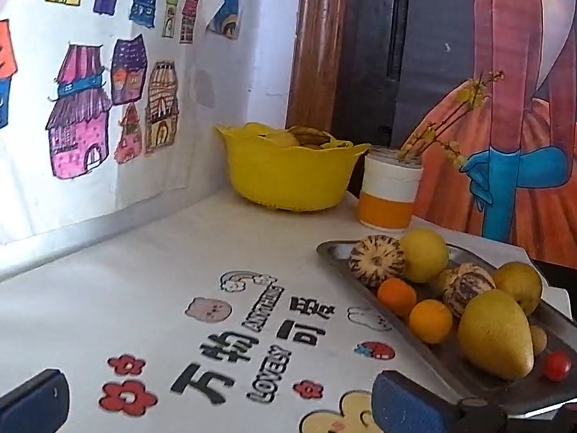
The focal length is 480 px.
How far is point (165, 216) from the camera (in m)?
0.543
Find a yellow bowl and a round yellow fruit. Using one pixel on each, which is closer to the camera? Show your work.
Yellow bowl: pixel (307, 174), depth ≈ 57.4 cm
Round yellow fruit: pixel (424, 246), depth ≈ 41.9 cm
Depths: 41.9 < 57.4
Closer: round yellow fruit
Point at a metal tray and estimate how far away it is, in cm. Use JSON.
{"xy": [528, 397], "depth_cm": 25.7}
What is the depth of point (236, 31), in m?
0.631
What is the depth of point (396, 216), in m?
0.592
